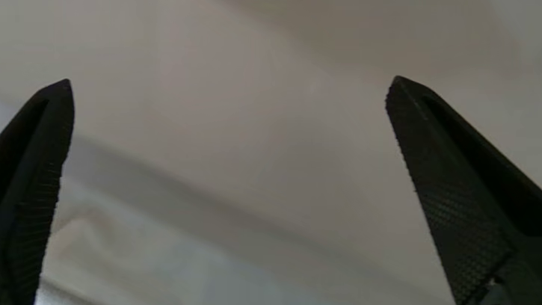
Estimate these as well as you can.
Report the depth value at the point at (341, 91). about 18.1 cm
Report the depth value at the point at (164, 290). about 58.2 cm
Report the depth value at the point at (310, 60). about 18.6 cm
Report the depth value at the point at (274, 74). about 18.1 cm
